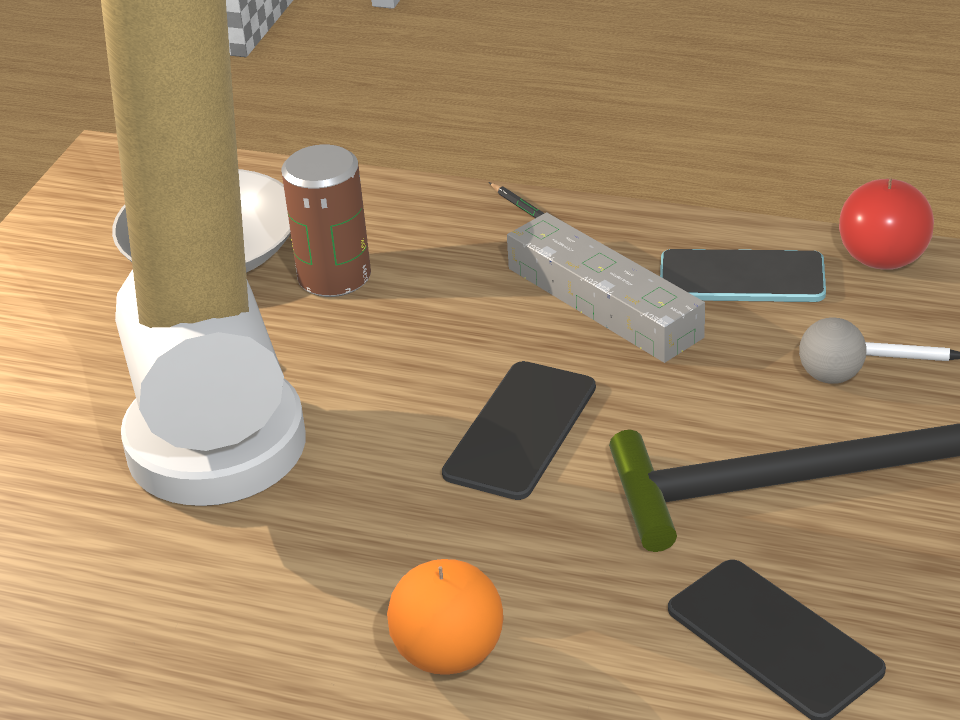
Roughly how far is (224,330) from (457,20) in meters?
2.55

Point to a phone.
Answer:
(746, 274)

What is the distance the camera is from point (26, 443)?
4.975 feet

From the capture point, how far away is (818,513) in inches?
54.99

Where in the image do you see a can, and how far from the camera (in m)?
[326,220], 1.595 m

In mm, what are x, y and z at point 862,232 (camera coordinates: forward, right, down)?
(1594, 327, -109)

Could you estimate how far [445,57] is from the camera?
3697 millimetres

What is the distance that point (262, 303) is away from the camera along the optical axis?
5.409 ft

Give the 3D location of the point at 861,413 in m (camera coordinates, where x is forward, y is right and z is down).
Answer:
(1.484, 0.304, 0.043)

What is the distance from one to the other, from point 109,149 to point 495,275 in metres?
0.46

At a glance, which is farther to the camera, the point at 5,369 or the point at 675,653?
the point at 5,369

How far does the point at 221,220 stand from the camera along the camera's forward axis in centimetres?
133.2

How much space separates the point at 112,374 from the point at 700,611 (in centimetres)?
56.3

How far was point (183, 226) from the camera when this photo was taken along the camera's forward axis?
1.32 metres

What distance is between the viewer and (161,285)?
53.21 inches

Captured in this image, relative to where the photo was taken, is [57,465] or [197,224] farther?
[57,465]

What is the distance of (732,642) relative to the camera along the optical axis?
4.230 feet

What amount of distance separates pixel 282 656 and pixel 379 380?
1.020 ft
